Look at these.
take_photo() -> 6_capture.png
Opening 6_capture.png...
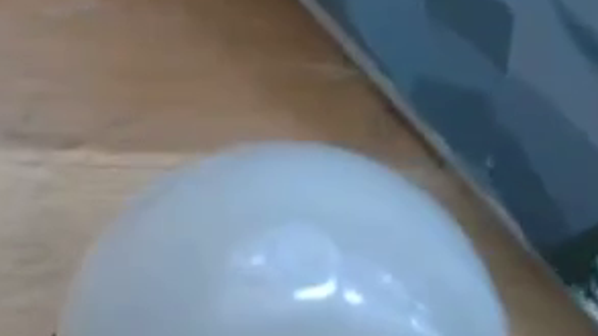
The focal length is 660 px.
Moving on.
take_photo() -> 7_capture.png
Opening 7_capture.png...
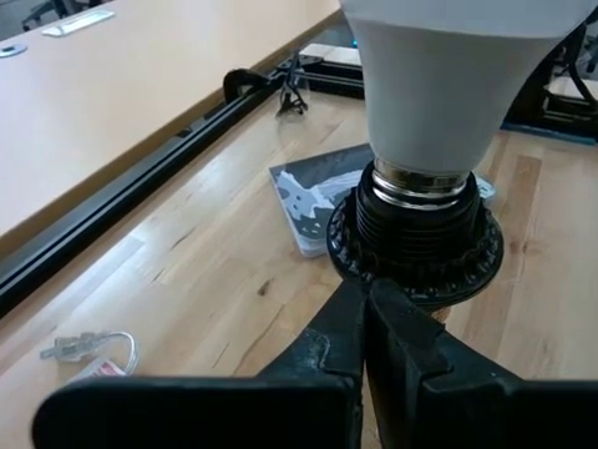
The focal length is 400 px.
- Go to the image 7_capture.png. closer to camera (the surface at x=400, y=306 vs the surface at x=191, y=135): the surface at x=400, y=306
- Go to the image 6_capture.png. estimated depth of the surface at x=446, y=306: 7.9 centimetres
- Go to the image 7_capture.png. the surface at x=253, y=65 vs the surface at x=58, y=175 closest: the surface at x=58, y=175
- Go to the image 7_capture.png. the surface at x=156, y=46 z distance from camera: 91.5 centimetres
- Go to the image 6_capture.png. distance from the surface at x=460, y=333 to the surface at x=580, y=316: 5.7 centimetres
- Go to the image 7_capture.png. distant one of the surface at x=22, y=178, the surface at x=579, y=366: the surface at x=22, y=178
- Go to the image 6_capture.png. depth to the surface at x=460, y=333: 7.8 centimetres
